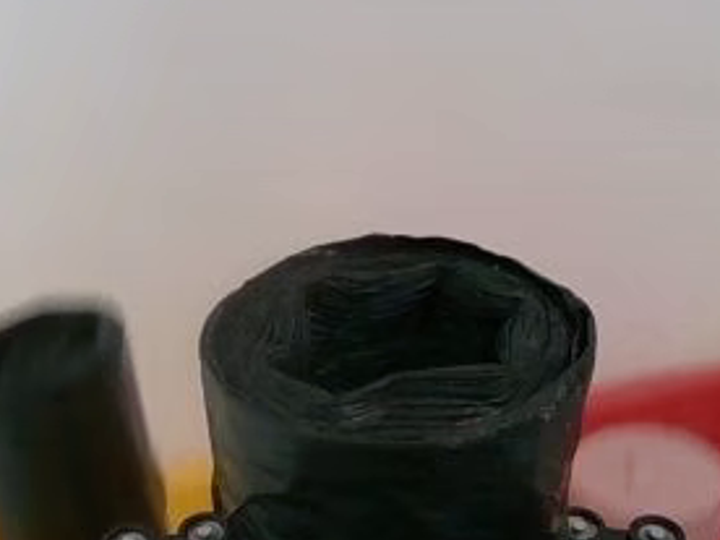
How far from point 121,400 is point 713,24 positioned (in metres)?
0.31

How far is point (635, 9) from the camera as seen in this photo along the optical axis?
417 millimetres

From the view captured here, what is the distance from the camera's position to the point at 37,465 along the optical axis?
230 mm

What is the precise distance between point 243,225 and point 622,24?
0.561 ft

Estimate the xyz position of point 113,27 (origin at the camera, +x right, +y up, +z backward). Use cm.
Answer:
(-8.5, 8.3, -36.2)

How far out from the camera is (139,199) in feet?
1.26

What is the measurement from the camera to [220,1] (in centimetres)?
36.9

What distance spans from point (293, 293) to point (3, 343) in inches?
4.55

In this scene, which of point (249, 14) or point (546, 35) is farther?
point (546, 35)

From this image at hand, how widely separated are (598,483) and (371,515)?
20.4cm

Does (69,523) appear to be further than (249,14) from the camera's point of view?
No

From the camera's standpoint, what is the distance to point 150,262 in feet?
1.29

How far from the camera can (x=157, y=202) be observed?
1.271ft

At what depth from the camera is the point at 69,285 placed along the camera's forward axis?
1.268 feet

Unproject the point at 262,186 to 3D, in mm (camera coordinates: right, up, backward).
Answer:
(-37, 31, -397)

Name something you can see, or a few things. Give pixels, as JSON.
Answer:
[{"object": "garbage bag", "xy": [400, 387]}]

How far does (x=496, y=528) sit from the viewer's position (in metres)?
0.13

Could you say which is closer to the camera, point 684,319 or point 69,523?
point 69,523
